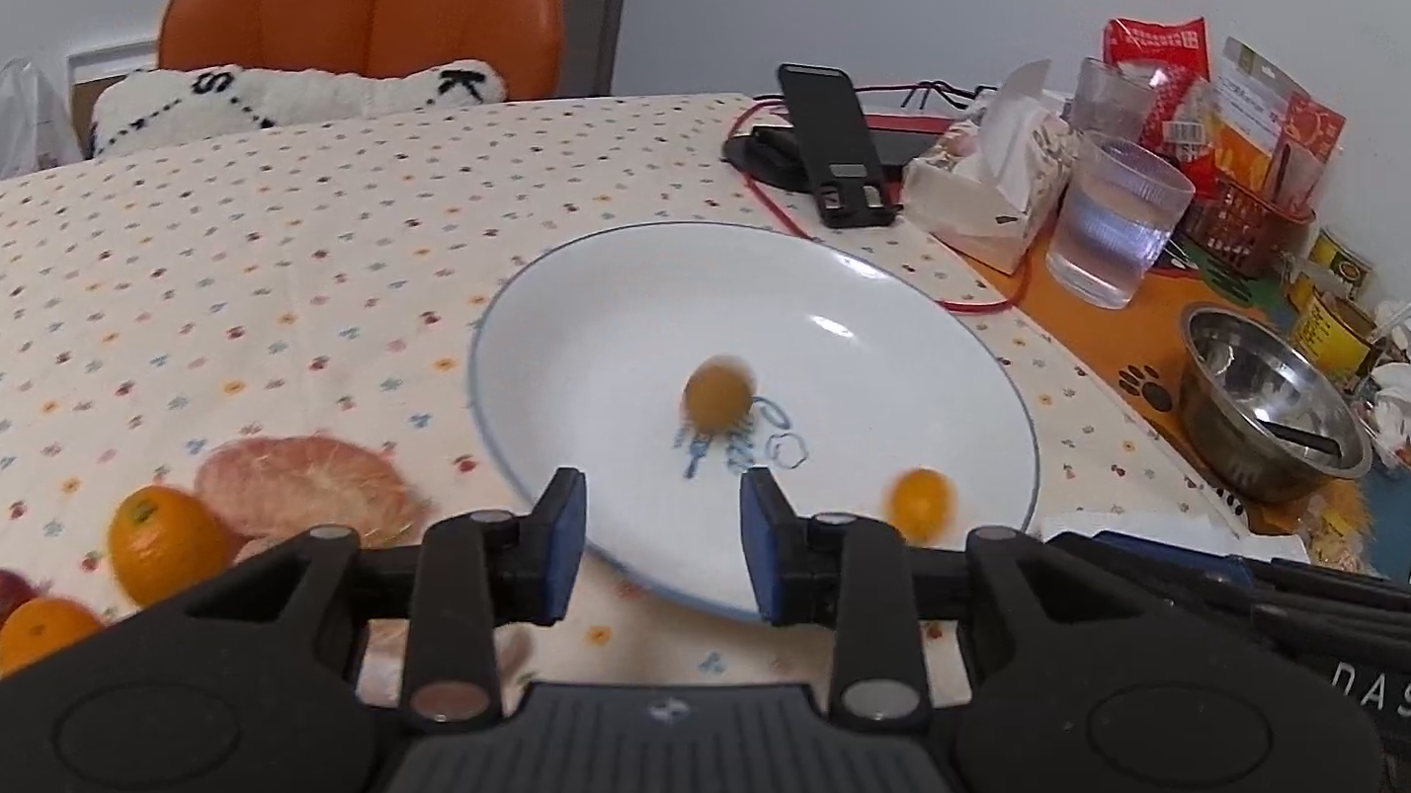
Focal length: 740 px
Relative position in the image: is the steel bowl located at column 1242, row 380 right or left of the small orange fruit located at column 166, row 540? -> Right.
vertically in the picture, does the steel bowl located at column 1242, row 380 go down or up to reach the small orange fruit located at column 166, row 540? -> Down.
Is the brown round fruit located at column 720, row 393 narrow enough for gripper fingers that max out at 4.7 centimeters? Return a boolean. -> True
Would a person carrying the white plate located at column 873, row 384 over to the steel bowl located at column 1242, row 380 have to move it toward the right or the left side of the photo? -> Right.
